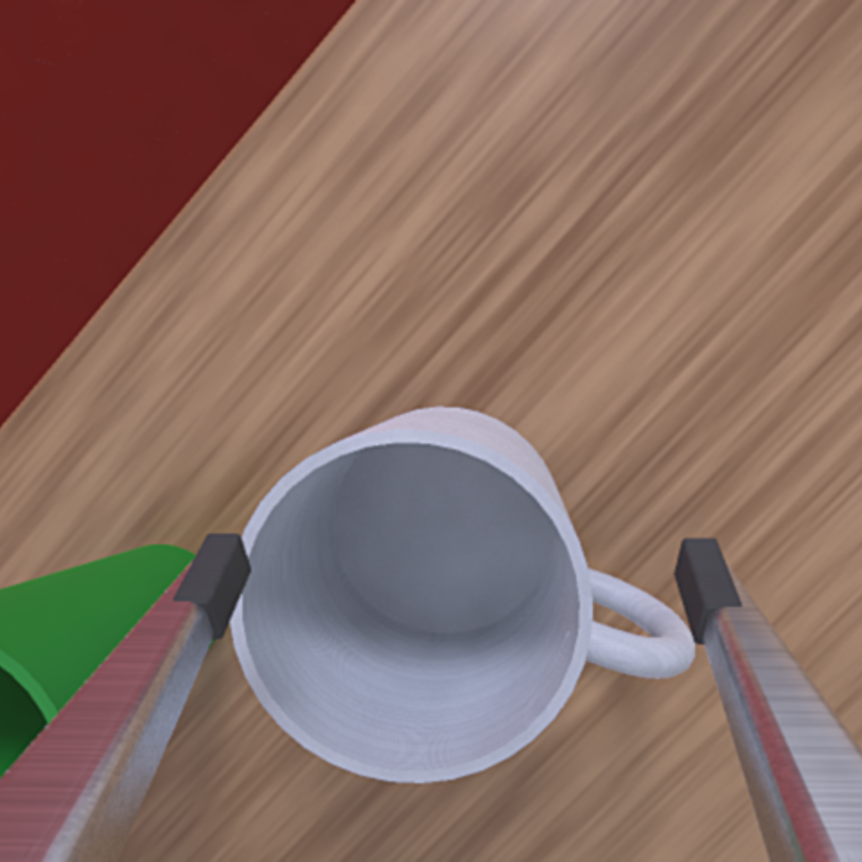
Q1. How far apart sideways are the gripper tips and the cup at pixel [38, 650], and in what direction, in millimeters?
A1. 96 mm left

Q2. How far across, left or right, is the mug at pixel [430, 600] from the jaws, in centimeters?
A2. 1.7 cm left

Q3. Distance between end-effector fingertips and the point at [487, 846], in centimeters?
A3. Roughly 17.8 cm

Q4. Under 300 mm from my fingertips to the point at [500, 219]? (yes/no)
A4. Yes

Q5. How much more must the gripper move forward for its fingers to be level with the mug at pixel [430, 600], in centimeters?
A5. Roughly 6.4 cm

